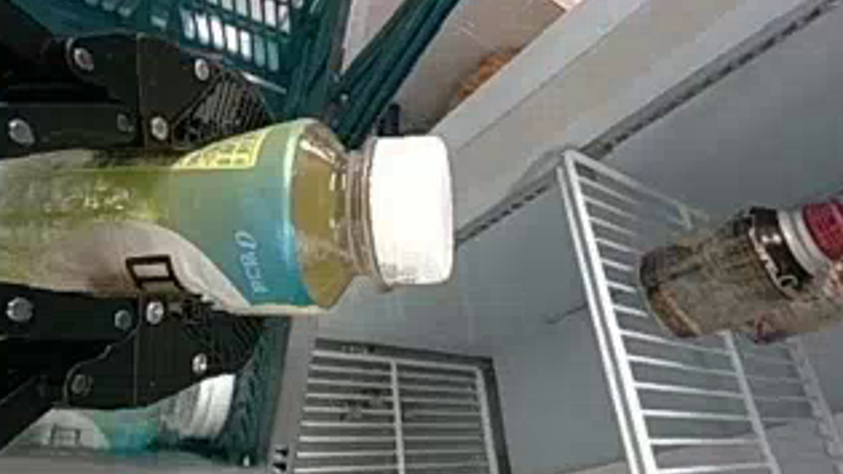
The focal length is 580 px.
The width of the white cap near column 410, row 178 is 20 mm.
